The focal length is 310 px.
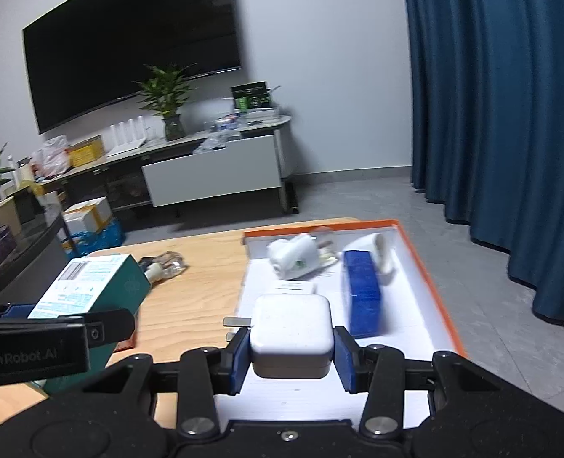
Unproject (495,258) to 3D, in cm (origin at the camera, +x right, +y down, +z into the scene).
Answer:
(86.1, 9.8, 104.7)

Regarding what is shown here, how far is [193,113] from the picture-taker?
1.718 metres

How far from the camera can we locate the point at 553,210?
720mm

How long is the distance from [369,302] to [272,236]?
0.213 metres

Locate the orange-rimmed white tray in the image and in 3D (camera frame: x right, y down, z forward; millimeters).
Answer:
[413, 319], at (156, 104, 334)

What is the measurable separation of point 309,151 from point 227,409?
1.739 m

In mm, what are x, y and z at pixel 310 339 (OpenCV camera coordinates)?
(11, 42, 115)

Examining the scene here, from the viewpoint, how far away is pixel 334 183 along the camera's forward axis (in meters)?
1.898

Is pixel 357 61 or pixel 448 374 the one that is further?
pixel 357 61

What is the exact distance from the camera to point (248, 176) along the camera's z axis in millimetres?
1428

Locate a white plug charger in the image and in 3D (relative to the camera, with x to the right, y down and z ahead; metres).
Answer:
[291,335], at (0.003, 0.041, 0.116)

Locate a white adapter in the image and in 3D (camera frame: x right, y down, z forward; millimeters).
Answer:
[294,254], at (16, 34, 410)

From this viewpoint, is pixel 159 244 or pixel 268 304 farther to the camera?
pixel 159 244

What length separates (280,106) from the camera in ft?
5.690

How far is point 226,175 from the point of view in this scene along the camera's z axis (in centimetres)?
142.3

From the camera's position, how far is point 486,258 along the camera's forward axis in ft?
3.472

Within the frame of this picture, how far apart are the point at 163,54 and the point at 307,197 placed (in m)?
1.181

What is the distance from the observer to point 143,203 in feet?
5.023

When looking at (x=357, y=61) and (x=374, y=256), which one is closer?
(x=374, y=256)

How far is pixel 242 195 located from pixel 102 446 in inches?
74.06

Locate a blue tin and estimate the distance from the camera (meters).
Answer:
(361,293), 0.306 meters
